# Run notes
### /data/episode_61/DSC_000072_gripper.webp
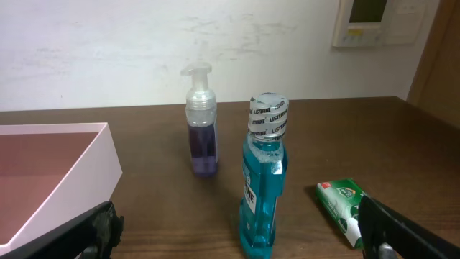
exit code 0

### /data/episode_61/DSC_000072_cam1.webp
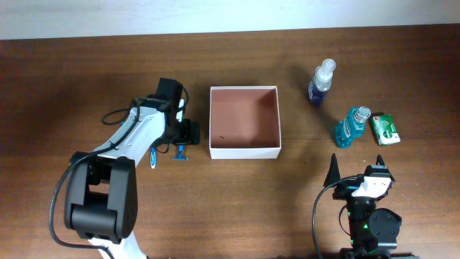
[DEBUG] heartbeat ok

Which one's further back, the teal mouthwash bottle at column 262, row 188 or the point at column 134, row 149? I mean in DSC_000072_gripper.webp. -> the point at column 134, row 149
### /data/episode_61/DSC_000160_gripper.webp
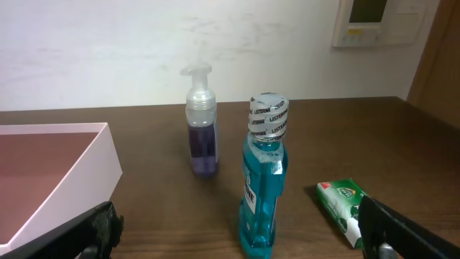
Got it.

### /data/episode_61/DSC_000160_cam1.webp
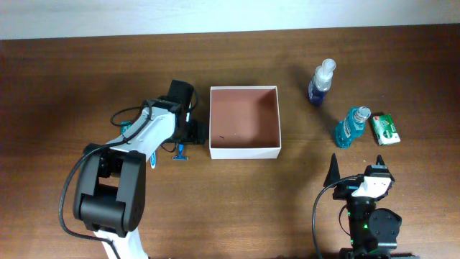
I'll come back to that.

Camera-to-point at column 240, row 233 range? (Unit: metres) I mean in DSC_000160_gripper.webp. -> 0.262m
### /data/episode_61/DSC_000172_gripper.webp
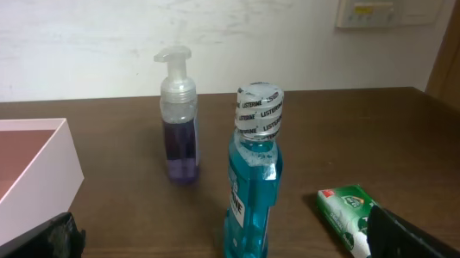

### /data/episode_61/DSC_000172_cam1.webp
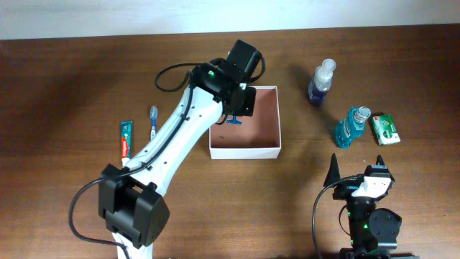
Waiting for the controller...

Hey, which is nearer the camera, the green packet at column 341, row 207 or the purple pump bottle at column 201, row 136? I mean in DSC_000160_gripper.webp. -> the green packet
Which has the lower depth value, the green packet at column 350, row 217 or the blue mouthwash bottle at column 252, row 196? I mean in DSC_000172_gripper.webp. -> the blue mouthwash bottle
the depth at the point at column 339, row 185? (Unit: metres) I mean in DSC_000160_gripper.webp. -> 0.308m
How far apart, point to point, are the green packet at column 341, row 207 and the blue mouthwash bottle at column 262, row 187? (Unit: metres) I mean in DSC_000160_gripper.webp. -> 0.142m
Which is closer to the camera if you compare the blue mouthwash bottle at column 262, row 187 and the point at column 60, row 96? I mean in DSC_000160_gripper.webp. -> the blue mouthwash bottle at column 262, row 187
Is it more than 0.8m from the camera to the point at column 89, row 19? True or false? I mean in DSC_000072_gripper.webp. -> false
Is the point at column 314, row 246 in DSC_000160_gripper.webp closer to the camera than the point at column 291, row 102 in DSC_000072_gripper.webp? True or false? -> true
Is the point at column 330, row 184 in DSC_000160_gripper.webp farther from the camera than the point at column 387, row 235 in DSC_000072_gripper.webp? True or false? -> true
